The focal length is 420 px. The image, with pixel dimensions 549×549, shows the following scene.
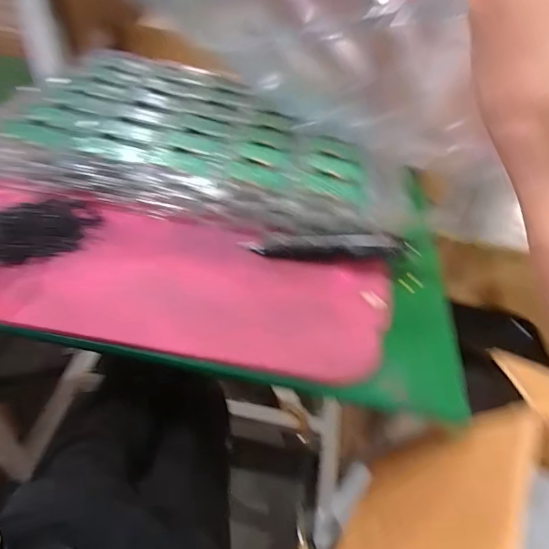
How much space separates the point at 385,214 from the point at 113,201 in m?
0.406

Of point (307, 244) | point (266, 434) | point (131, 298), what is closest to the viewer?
point (131, 298)

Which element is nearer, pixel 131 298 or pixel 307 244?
pixel 131 298

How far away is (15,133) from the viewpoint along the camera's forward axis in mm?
665

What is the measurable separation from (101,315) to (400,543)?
0.421m

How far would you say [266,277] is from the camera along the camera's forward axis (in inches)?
22.90

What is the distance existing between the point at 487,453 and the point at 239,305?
1.067 feet

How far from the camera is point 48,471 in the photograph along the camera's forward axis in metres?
0.538

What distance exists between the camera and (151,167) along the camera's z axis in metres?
0.622

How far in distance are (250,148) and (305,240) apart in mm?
207

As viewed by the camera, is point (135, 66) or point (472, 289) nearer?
point (135, 66)

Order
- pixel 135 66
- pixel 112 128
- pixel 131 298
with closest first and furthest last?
1. pixel 131 298
2. pixel 112 128
3. pixel 135 66

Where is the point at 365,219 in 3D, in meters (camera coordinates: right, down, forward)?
(0.130, -0.078, 0.602)

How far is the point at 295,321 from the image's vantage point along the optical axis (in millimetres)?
538

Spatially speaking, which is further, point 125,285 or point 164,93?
point 164,93

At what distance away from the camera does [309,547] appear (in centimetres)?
99.7

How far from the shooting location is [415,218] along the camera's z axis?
58.3 cm

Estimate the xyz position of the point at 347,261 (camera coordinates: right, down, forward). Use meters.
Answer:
(0.103, -0.018, 0.592)

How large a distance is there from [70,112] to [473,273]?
42.91 inches

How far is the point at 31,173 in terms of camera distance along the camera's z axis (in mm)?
631

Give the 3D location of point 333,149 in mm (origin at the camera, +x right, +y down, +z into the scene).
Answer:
(103, -218, 732)

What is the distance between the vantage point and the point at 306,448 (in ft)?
3.848

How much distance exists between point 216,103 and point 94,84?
237 millimetres
